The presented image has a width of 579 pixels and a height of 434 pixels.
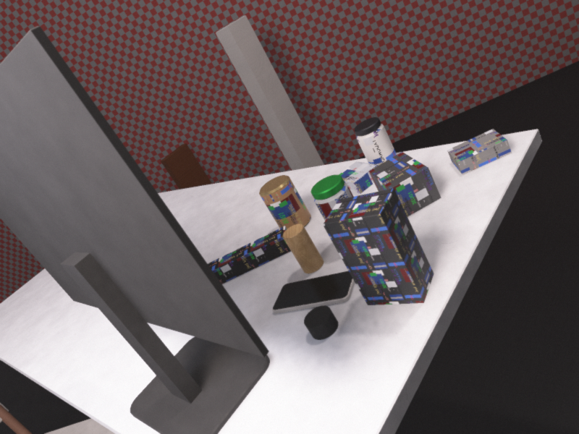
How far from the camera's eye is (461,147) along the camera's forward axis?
934 mm

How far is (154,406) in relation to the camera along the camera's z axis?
0.757 m

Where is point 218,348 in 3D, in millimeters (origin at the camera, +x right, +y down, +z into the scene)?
(-118, 217, 804)

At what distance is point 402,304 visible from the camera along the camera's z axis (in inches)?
27.11

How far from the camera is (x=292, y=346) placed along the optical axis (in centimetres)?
72.9

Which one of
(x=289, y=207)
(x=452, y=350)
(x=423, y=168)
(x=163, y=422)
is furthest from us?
(x=452, y=350)

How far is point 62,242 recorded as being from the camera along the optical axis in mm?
682

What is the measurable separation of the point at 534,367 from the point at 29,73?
1.532m

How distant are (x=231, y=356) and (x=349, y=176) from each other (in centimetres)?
49.0

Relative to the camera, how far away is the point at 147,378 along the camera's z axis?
0.852 metres

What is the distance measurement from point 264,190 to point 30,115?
23.66 inches

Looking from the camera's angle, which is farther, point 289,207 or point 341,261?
point 289,207

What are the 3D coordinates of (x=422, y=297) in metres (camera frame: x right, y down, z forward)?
(0.182, 0.111, 0.666)

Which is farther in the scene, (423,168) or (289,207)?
(289,207)

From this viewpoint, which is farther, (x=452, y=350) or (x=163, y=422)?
(x=452, y=350)

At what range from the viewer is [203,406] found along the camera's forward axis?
69.8cm

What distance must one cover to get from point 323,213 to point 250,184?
25.29 inches

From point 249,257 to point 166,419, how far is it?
36.1cm

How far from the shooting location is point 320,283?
820 mm

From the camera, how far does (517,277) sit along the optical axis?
1794mm

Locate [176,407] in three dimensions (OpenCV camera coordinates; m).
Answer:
(-0.169, 0.285, 0.727)

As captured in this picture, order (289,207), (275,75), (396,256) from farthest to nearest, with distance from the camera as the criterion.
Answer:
1. (275,75)
2. (289,207)
3. (396,256)

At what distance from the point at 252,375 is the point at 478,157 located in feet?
1.816
